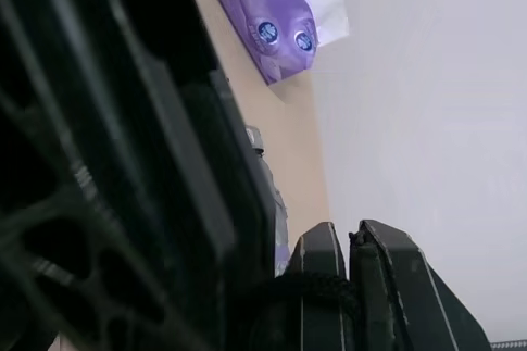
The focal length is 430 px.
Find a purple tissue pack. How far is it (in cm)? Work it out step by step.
Location: (271, 16)
Endpoints: (241, 39), (307, 4)
Apparent span = √((307 - 241)² + (39 - 4)²) = 75 px
True span ≈ 8.0 cm
Depth = focal length × true span / apparent span = 430 × 8.0 / 75 = 45.9 cm
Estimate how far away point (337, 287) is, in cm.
6.3
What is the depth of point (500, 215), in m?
0.634
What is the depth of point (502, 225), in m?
0.634
